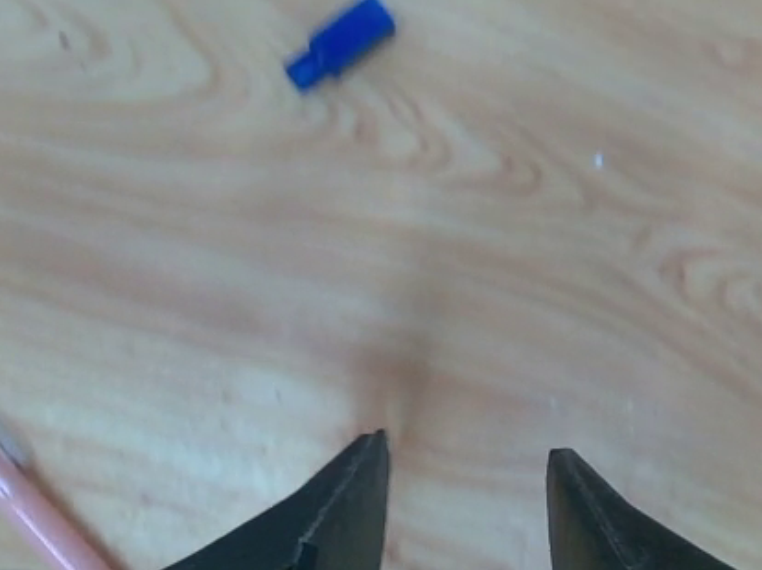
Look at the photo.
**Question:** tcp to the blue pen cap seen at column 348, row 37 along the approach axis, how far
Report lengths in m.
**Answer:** Approx. 0.120 m

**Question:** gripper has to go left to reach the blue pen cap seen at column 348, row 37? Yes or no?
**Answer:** Yes

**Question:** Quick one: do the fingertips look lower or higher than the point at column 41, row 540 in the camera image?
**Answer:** Higher

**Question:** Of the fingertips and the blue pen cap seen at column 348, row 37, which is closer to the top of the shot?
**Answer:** The blue pen cap seen at column 348, row 37

